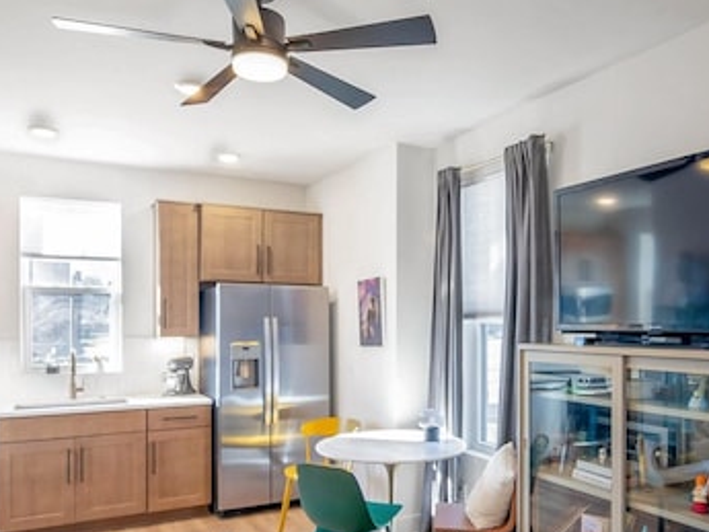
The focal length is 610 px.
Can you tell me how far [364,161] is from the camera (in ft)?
15.8

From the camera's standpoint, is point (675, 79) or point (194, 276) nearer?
point (675, 79)

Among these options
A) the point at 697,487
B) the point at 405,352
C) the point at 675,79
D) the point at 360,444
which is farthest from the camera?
the point at 405,352

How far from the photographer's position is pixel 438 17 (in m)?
2.56

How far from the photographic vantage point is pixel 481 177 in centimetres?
386

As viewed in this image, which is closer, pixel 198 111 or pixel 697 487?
pixel 697 487

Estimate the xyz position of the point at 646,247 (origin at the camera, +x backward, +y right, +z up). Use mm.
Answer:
(-2306, 1170, 76)

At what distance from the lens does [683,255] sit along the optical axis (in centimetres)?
212

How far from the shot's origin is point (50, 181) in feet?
17.0

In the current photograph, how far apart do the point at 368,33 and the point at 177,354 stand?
3945 millimetres

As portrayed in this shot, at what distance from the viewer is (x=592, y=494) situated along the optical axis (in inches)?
95.6

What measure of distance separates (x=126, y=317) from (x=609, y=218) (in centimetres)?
405

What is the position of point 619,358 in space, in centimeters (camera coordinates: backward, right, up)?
(-227, 105, -37)

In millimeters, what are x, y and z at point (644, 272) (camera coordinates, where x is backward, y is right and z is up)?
(-2302, 1162, -23)

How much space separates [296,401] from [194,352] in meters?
1.04

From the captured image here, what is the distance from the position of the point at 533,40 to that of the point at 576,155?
0.70 metres

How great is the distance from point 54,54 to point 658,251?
9.28 ft

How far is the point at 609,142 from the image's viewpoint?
2.93 metres

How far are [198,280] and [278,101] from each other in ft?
6.74

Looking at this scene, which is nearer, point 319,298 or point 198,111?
point 198,111

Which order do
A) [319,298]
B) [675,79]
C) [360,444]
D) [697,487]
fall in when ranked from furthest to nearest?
[319,298] → [360,444] → [675,79] → [697,487]

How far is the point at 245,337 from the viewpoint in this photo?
4893 mm

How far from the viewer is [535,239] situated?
3209 millimetres
